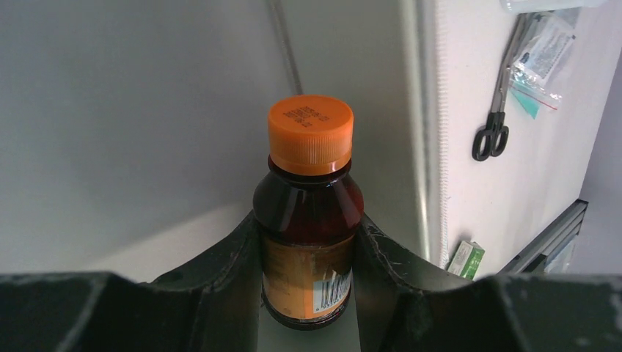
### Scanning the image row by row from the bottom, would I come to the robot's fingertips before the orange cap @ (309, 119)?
Yes.

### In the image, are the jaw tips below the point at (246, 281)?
No.

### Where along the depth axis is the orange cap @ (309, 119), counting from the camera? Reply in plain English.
The camera is 99 mm from the orange cap @ (309, 119).

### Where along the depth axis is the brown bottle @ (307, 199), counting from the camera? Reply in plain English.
The camera is 106 mm from the brown bottle @ (307, 199).

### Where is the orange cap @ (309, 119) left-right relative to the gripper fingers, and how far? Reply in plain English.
I'd say 1 mm to the right.

